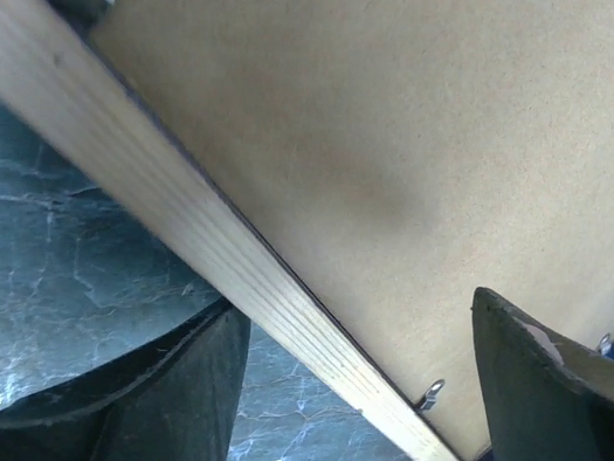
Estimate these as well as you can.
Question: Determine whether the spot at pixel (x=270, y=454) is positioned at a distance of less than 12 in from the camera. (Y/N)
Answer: Y

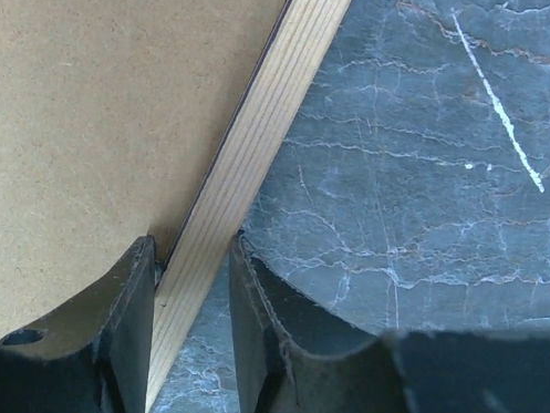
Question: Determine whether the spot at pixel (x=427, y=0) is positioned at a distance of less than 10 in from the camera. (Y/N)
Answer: Y

